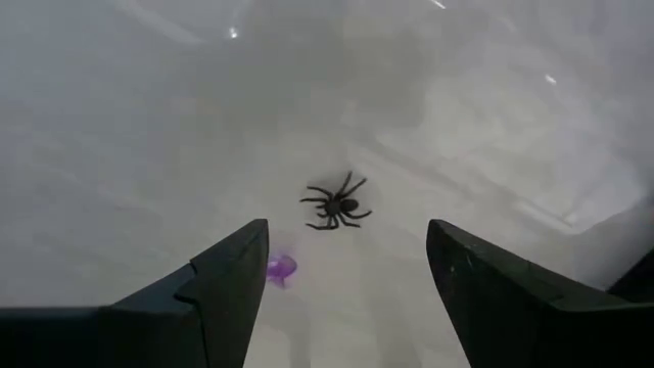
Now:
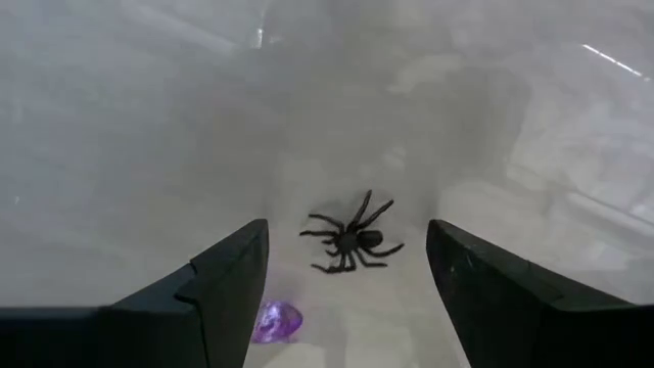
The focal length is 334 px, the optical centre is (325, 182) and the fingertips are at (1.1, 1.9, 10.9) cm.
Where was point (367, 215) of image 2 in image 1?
[348, 188]
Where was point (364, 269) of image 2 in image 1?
[344, 227]
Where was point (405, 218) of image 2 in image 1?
[374, 191]
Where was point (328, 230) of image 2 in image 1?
[321, 198]
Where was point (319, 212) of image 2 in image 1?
[314, 184]
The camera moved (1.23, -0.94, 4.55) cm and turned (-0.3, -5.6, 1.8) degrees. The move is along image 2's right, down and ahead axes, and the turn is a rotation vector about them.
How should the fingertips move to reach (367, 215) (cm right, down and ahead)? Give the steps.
Same point in image 1: (348, 188)
Lens distortion: small
With the camera's turn undone = (348, 188) rotated by (0.3, 5.6, -1.8) degrees = (381, 185)
Parallax in y = 185 − 215 = -30 px
Pixels from centre = 185 − 182 = 3 px
Depth = (focal length × move down − pixels from centre × move ahead) ÷ parallax = (334 × (-0.94) − 3 × 4.55) ÷ (-30) = (-313.96 − 13.65) ÷ (-30) = -327.61 ÷ (-30) = 10.9 cm
Right of the camera = (x − centre x) × depth ÷ focal length = (367 − 325) × 10.9 ÷ 334 = 1.4 cm
Down from the camera = (y − centre y) × depth ÷ focal length = (215 − 182) × 10.9 ÷ 334 = 1.1 cm
Offset = (right, down, depth) − fingertips = (1.4, 1.1, 10.9) − (1.1, 1.9, 10.9) = (0.3, -0.8, 0.0) cm
Between the fingers? yes
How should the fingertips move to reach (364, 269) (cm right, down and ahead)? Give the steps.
Same point in image 1: (344, 227)
Lens distortion: small
With the camera's turn undone = (344, 227) rotated by (0.3, 5.6, -1.8) degrees = (378, 225)
Parallax in y = 225 − 269 = -44 px
Pixels from centre = 225 − 182 = 43 px
Depth = (focal length × move down − pixels from centre × move ahead) ÷ parallax = (334 × (-0.94) − 43 × 4.55) ÷ (-44) = (-313.96 − 195.65) ÷ (-44) = -509.61 ÷ (-44) = 11.6 cm
Right of the camera = (x − centre x) × depth ÷ focal length = (364 − 325) × 11.6 ÷ 334 = 1.4 cm
Down from the camera = (y − centre y) × depth ÷ focal length = (269 − 182) × 11.6 ÷ 334 = 3.0 cm
Offset = (right, down, depth) − fingertips = (1.4, 3.0, 11.6) − (1.1, 1.9, 10.9) = (0.3, 1.1, 0.7) cm
Between the fingers? maybe
